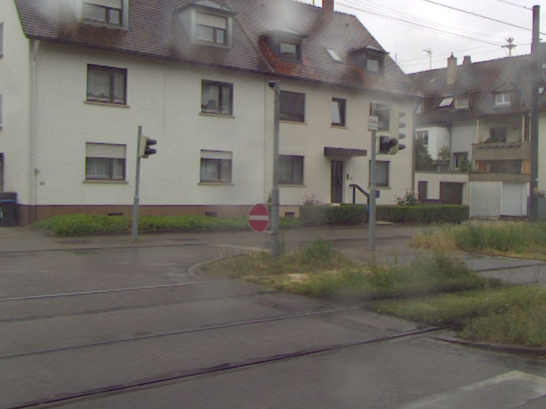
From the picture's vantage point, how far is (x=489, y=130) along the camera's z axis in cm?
4447

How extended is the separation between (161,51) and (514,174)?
23.5 m

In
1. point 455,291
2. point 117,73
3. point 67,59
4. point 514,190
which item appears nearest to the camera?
point 455,291

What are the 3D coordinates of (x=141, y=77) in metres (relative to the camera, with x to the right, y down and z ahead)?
(-5.06, -4.69, 23.27)

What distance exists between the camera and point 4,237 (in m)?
16.3

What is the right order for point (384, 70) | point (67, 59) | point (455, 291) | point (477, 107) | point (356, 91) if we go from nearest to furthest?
point (455, 291)
point (67, 59)
point (356, 91)
point (384, 70)
point (477, 107)

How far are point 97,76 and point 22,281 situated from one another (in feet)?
48.4

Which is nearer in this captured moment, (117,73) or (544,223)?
(544,223)

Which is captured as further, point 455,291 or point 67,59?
point 67,59

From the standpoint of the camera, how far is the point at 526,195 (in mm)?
33698

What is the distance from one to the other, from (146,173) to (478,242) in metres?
12.8

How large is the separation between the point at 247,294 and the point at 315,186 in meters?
18.6

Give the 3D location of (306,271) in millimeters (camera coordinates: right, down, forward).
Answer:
(569, 1112, 10555)

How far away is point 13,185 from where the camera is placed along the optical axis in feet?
71.5

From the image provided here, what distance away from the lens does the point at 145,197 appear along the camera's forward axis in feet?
77.2

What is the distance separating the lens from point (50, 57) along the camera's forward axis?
21149mm

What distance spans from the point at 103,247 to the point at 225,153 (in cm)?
814

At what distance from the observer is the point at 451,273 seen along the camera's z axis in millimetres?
9938

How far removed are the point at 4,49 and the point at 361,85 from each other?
16377 millimetres

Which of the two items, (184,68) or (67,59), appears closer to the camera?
(67,59)

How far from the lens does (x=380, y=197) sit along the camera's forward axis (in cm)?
3145

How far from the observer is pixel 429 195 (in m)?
31.8

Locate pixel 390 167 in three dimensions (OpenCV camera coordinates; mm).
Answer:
(6074, -1840, 31816)
